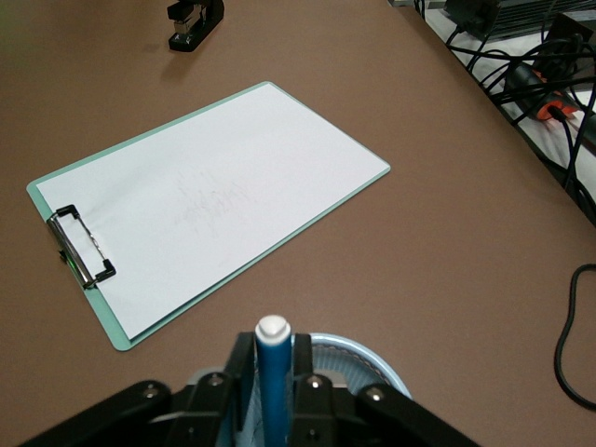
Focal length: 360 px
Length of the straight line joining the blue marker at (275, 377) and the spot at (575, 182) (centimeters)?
Estimated: 40.9 cm.
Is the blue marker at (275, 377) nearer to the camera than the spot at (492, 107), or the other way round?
The blue marker at (275, 377) is nearer the lens.
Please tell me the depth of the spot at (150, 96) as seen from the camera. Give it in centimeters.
46.1 cm.
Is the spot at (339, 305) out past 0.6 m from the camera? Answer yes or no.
no
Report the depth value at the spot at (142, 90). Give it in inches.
That's 18.5 in.
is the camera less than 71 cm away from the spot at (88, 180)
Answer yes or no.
yes
